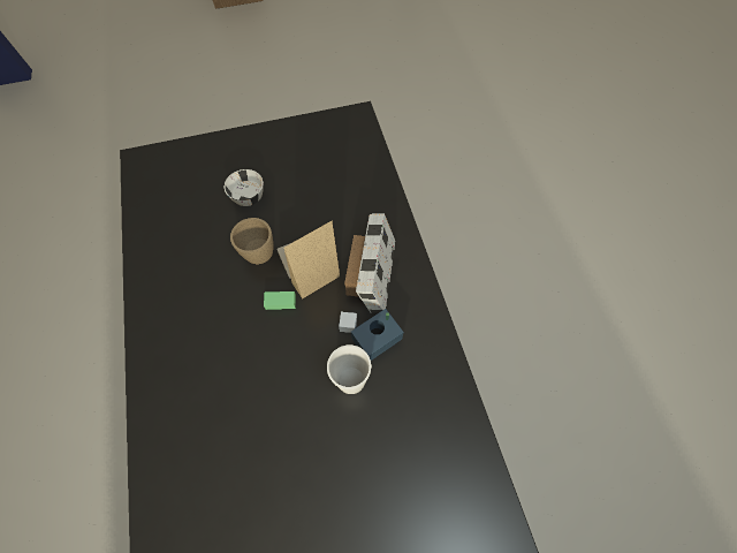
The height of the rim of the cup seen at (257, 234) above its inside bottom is 2.4 inches.
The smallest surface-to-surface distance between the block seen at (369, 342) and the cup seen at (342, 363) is 0.6 inches.
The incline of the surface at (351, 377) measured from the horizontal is 0°.
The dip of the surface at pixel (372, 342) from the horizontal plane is 1°.
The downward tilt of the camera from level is 64°.
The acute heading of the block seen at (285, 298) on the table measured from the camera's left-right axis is 2°.
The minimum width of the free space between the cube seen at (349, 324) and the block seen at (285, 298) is 3.7 inches.
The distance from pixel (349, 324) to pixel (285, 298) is 5.5 inches.
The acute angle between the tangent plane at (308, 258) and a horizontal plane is 90°.
